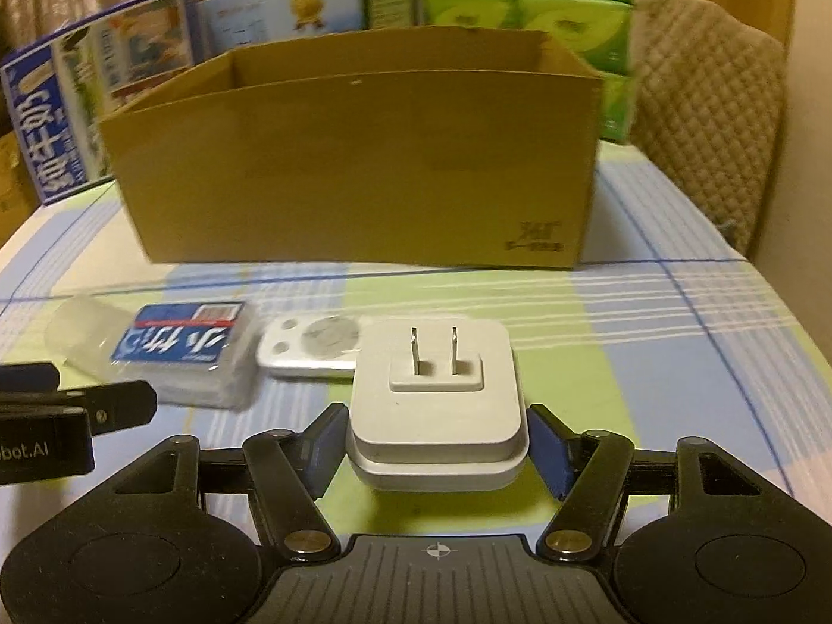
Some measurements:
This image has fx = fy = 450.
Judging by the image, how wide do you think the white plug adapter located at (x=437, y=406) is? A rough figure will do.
5 cm wide.
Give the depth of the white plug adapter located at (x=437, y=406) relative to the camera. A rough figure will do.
Approximately 12 cm.
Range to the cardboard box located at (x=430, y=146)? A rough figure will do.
Depth: 23 cm.
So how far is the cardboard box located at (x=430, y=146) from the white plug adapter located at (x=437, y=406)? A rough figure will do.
It's about 16 cm.
